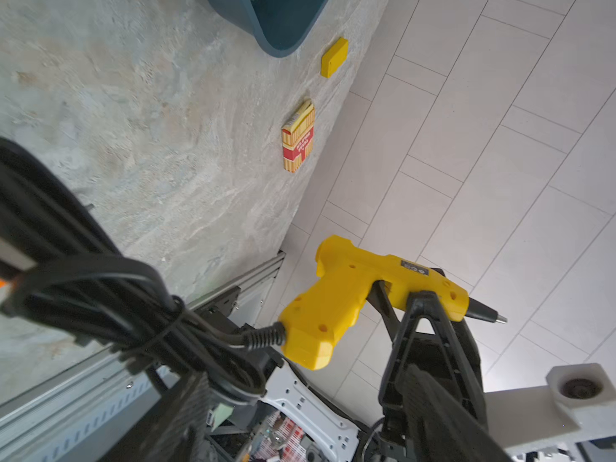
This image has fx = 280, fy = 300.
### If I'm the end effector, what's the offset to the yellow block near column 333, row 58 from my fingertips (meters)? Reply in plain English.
Roughly 0.04 m right, 0.10 m up and 0.43 m forward.

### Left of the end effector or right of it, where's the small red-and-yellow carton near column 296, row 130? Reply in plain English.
Confirmed: left.

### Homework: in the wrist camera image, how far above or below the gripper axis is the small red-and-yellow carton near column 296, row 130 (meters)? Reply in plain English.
Shift 0.01 m up to line up.

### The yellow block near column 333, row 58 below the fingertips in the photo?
No.

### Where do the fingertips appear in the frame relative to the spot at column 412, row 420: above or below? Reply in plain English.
The fingertips appear above the spot at column 412, row 420 in the frame.

